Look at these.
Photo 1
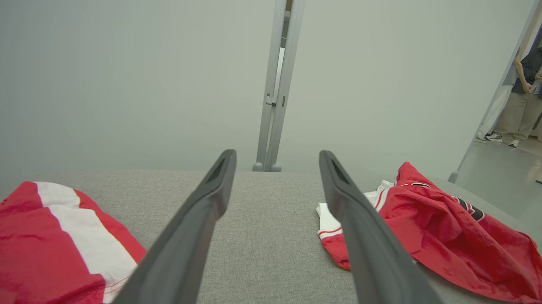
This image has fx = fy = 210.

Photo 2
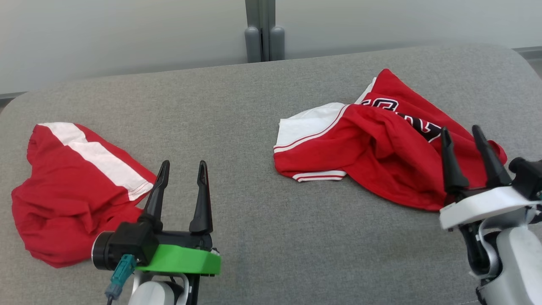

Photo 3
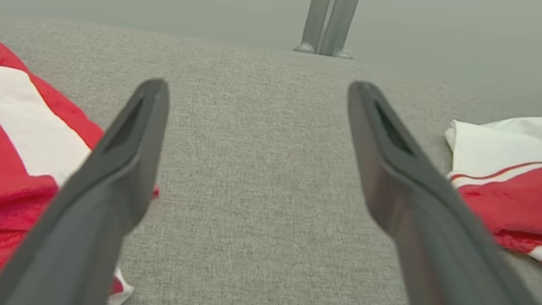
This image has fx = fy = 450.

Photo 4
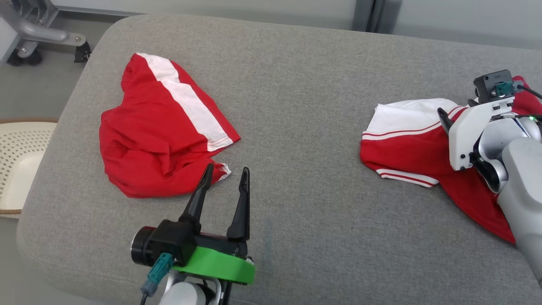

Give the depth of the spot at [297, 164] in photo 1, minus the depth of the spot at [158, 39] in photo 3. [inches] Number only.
15.3
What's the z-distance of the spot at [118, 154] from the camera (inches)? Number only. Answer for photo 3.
3.2
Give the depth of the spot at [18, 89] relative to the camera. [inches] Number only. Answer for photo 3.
11.4
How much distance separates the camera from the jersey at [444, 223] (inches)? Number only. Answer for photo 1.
11.1
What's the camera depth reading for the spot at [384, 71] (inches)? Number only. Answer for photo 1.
28.9
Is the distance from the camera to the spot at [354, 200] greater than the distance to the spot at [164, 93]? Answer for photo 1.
no
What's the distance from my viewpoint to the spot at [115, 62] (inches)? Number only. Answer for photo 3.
14.8
